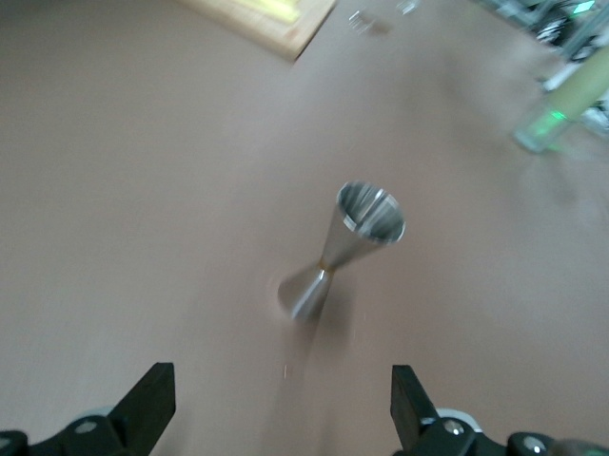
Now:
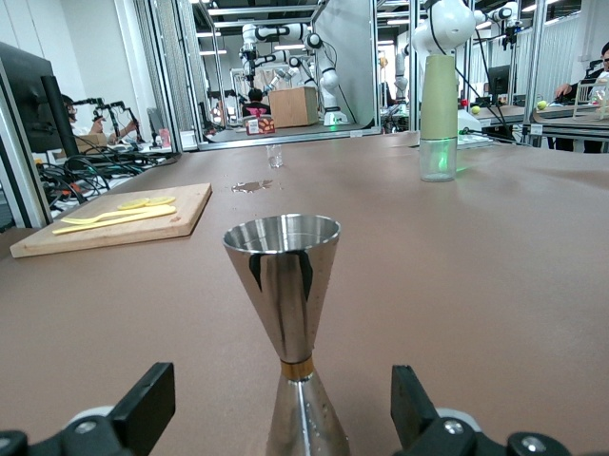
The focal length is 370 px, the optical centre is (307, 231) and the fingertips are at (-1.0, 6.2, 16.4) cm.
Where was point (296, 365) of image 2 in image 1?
[328, 264]
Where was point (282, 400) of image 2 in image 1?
[307, 272]
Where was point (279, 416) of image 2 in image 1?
[300, 277]
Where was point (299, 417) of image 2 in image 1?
[310, 285]
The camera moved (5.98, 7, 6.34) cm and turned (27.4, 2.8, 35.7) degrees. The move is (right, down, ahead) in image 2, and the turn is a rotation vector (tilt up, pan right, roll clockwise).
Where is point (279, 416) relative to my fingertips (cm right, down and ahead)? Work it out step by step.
Same point in image 1: (300, 277)
Lens distortion: small
Corrected for the turn = (300, 277) rotated by (-27.4, -2.8, -35.7) degrees = (375, 472)
Shift in x = 375 - 279 = 96 px
Pixels from centre = 375 - 307 = 68 px
Depth = (focal length * move right - pixels from centre * move ahead) / shift = (370 * 5.98 - 68 * 6.34) / 96 = (2212.6 - 431.12) / 96 = 1781.48 / 96 = 18.6 cm
Right of the camera = (x - centre x) * depth / focal length = (279 - 307) * 18.6 / 370 = -1.4 cm
Down from the camera = (y - centre y) * depth / focal length = (416 - 231) * 18.6 / 370 = 9.3 cm
Offset = (right, down, depth) - fingertips = (-1.4, 9.3, 18.6) - (-1.0, 6.2, 16.4) = (-0.4, 3.1, 2.2) cm
Would closing now pinch that exact spot? no
